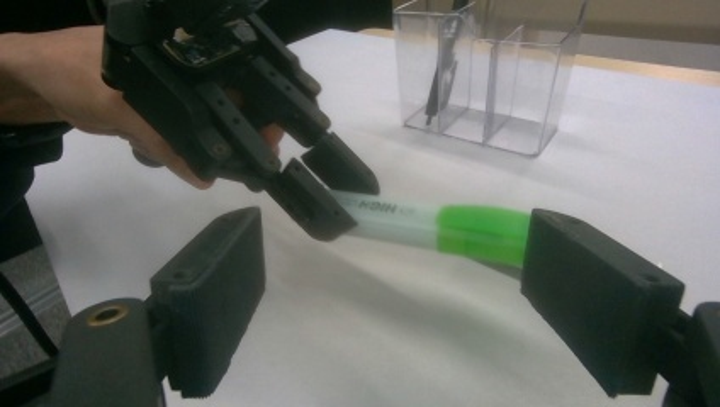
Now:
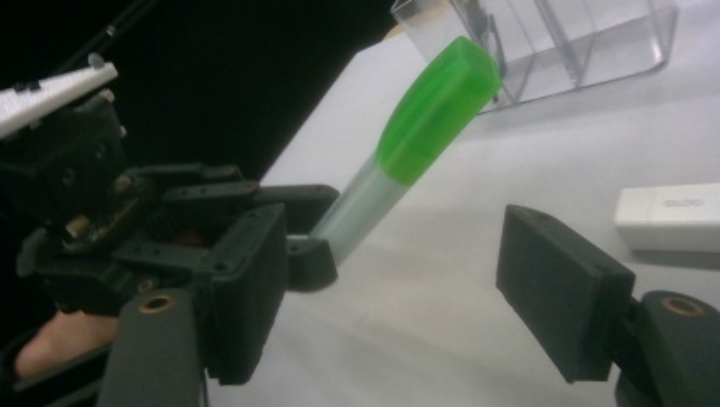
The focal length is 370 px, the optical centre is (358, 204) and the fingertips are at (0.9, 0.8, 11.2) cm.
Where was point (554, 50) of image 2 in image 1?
[482, 112]
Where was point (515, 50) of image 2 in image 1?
[457, 98]
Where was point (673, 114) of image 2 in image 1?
[527, 186]
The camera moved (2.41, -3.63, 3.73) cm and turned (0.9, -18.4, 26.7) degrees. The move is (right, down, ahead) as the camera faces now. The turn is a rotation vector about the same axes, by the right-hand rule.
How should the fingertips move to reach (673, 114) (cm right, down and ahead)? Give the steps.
Same point in image 1: (527, 186)
Lens distortion: small
Without the rotation = (527, 186) rotated by (-0.9, 18.4, -26.7) degrees = (662, 66)
Disparity in y = 66 - 114 = -48 px
Pixels from centre = 66 - 204 = -138 px
Depth = (focal length * move down - pixels from centre * move ahead) / disparity = (370 * (-3.63) - (-138) * 3.73) / (-48) = (-1343.1 - (-514.74)) / (-48) = -828.36 / (-48) = 17.3 cm
Right of the camera: about 14.9 cm
Down from the camera: about -4.3 cm
Offset = (right, down, depth) - fingertips = (14.9, -4.3, 17.3) - (0.9, 0.8, 11.2) = (14.0, -5.1, 6.1) cm
Between the fingers? no
